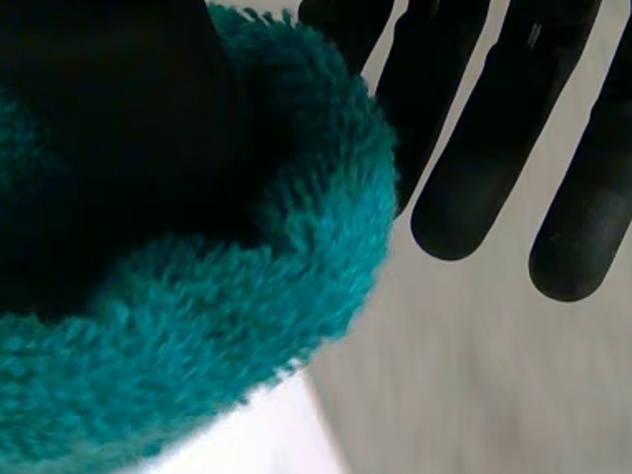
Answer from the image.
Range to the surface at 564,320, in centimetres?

Around 59.2 cm.

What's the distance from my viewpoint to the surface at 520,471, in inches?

Around 23.5 in.

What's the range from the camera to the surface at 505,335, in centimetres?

Around 60.2 cm.

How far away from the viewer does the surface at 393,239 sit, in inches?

Around 24.7 in.

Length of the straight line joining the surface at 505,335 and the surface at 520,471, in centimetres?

Around 13.1 cm.

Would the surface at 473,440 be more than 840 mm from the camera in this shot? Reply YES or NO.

NO.

